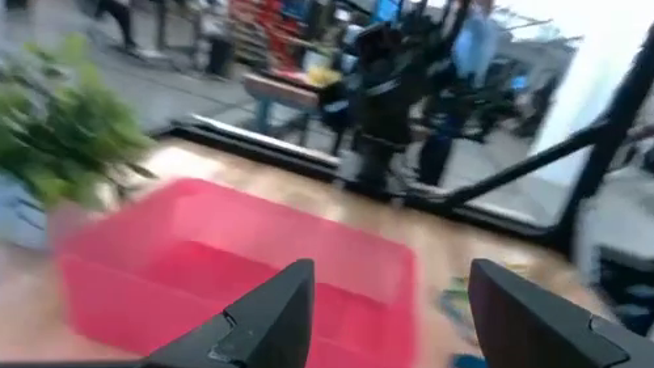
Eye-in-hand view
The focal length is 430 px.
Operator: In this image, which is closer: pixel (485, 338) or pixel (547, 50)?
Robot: pixel (485, 338)
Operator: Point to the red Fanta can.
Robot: No red Fanta can in this image
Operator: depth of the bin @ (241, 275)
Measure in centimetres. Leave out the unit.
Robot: 41.8
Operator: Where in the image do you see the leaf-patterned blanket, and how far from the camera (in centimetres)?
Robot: Not in this picture
